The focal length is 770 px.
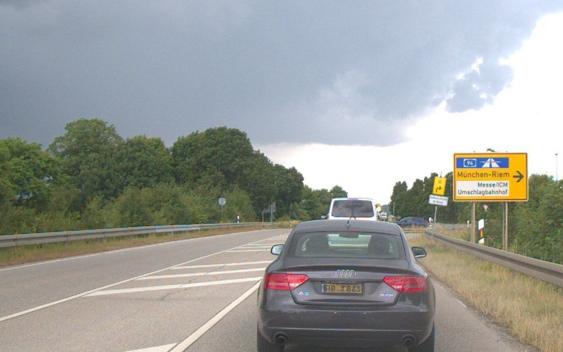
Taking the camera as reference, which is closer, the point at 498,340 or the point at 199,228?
the point at 498,340

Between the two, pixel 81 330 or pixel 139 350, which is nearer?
pixel 139 350

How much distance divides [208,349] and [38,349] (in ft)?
5.89

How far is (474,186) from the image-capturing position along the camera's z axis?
2429 centimetres

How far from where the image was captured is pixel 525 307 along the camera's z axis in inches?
408

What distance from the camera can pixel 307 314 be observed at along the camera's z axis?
691cm

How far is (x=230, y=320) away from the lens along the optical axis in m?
10.8

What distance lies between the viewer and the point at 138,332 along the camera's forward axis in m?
9.67

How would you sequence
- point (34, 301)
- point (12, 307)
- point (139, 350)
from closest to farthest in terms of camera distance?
point (139, 350) < point (12, 307) < point (34, 301)

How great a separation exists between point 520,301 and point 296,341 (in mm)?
4977

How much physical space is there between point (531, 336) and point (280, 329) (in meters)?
3.53

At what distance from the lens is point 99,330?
982 centimetres

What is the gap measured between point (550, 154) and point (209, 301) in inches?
585

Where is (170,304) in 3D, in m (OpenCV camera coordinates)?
(-1.77, 1.97, 12.61)

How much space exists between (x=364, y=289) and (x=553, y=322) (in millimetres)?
3234

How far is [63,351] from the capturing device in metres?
8.34

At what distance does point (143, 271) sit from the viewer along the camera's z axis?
63.6 ft

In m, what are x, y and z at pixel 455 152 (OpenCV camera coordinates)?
(5.63, -0.72, 24.53)

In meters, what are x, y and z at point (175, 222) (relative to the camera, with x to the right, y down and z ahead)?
(-6.64, 2.85, 49.45)

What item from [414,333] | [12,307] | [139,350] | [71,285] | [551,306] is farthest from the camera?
[71,285]

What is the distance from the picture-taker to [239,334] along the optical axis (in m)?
9.47

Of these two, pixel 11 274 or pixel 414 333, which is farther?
pixel 11 274

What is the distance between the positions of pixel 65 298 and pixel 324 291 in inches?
299
